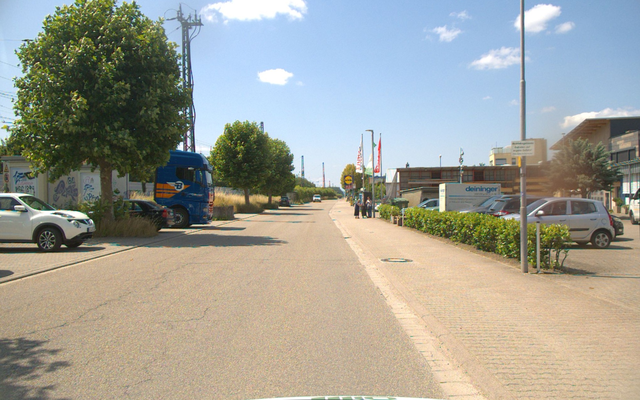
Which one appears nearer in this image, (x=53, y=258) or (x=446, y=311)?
(x=446, y=311)

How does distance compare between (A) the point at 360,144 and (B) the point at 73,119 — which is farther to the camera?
(A) the point at 360,144

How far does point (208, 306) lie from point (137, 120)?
46.6 feet

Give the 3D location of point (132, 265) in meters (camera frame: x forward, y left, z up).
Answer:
(12.49, 4.47, -1.51)

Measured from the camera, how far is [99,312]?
7283 mm

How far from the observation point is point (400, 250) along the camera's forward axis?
15.6 m

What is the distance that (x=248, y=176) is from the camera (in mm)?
54721

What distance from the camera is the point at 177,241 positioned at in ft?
63.4

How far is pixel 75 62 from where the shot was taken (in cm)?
1821

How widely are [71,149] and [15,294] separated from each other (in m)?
12.4

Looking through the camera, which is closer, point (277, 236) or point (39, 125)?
point (39, 125)

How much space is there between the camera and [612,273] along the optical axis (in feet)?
35.5

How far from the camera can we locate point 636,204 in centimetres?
2571

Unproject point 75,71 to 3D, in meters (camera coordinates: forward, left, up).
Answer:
(18.54, 8.61, 4.11)

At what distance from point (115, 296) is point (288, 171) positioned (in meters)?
64.9

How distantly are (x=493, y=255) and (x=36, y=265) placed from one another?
11048 millimetres

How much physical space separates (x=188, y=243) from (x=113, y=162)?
4049 mm

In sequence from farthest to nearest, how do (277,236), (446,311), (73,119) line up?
(277,236)
(73,119)
(446,311)

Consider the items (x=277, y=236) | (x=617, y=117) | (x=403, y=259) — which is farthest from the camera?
(x=617, y=117)

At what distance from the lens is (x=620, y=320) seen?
6639mm

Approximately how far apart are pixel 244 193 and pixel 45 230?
4150 centimetres

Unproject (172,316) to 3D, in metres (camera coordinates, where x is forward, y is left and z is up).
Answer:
(7.09, 2.01, -1.50)

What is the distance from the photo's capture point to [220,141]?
5383cm
